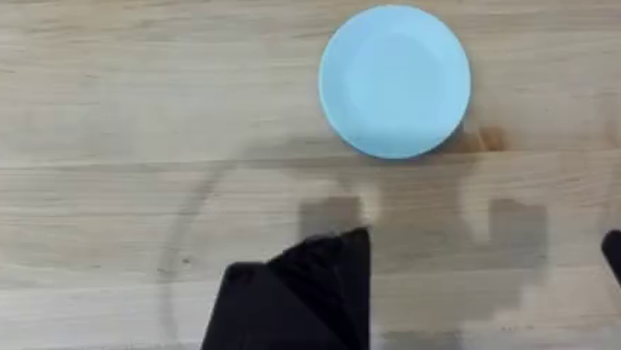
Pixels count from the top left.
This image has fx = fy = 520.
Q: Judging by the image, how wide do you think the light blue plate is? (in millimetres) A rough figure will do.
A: ~114 mm
